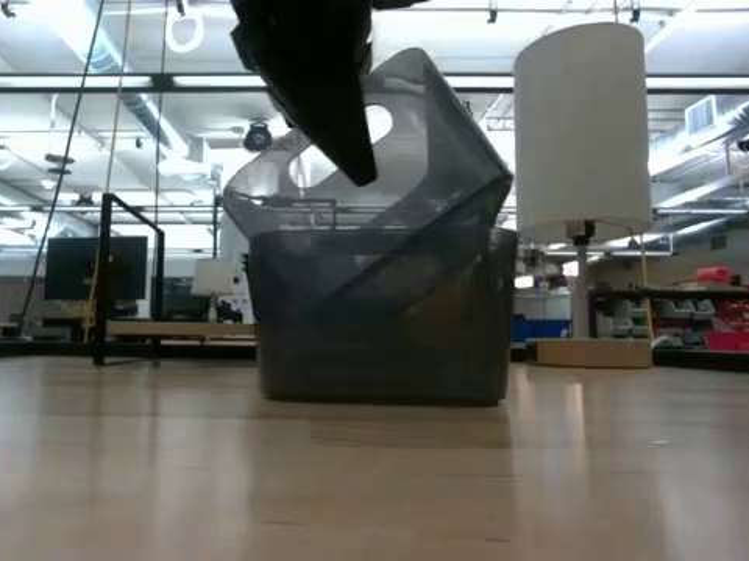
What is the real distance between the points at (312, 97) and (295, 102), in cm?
0.8
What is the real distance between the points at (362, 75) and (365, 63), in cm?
0.7
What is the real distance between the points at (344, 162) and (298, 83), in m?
0.042
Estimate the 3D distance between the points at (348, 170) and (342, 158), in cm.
0.8
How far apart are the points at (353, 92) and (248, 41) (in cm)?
5.2
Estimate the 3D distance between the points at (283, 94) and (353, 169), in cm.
4.7
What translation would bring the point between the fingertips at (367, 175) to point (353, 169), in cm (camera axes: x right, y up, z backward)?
-0.7, 0.2, 0.5
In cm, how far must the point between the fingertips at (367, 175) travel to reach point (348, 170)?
0.9
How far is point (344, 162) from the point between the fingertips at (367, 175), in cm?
1.4
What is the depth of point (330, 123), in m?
0.238
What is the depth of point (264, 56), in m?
0.231
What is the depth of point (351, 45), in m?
0.229
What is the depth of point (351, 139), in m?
0.239
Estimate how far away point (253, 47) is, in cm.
22.2
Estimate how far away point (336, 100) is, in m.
0.236
